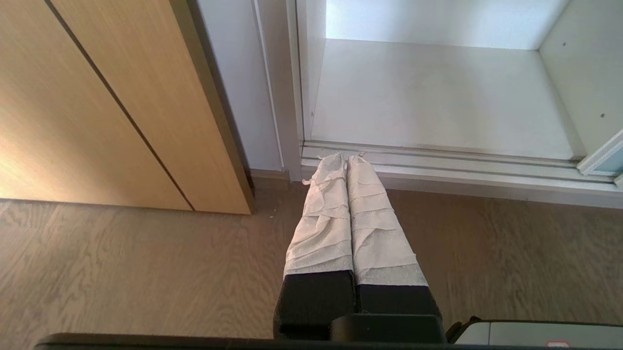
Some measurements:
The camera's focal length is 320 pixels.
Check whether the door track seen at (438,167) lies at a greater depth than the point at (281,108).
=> Yes
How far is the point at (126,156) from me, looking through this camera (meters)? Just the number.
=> 0.652
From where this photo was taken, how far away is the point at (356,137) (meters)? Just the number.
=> 0.914
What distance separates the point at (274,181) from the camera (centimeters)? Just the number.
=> 88.3
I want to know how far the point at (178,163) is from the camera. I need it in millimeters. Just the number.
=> 658
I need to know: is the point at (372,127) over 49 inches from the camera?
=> No
